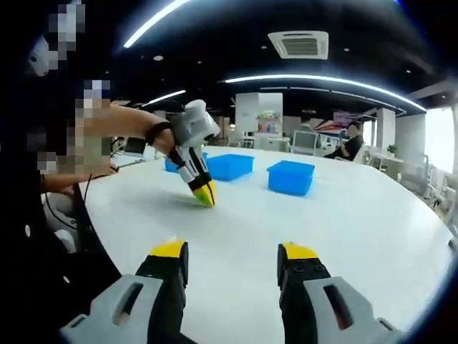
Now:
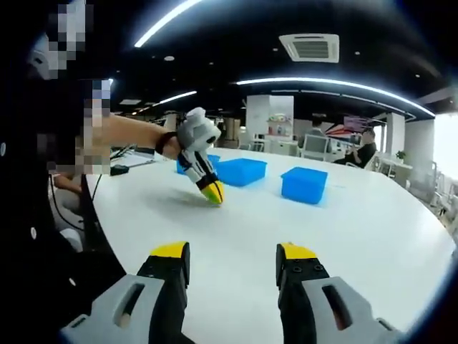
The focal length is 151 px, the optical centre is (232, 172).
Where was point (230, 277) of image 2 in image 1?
[218, 269]
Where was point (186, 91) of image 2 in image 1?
[175, 90]
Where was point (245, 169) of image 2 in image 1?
[232, 164]
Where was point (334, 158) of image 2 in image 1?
[324, 153]
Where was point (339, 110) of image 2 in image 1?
[329, 106]
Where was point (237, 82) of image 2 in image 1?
[226, 81]
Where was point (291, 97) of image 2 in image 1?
[280, 94]
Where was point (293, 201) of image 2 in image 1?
[280, 194]
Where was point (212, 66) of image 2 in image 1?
[201, 65]
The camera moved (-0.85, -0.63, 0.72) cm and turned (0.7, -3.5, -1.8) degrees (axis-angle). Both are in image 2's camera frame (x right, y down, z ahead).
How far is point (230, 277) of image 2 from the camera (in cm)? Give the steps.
Match in image 1: (218, 269)
Lens distortion: too large to triangulate
Estimated depth ≈ 14.9 cm
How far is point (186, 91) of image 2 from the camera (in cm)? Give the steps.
Match in image 1: (175, 90)
Lens distortion: too large to triangulate
Estimated depth ≈ 418.3 cm
